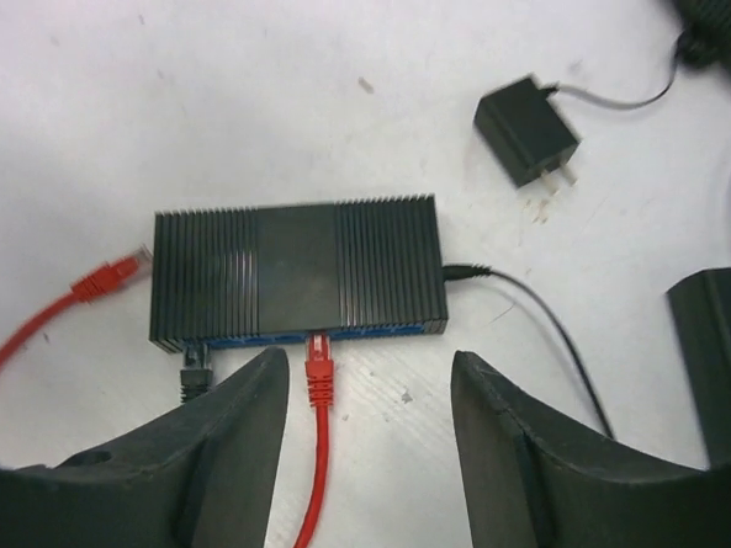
Turned upside down by a half turn, would the image show the black plug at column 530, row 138 in its left half?
Yes.
From the viewpoint of someone looking back toward the camera, is the black plug on their left or right?
Left.
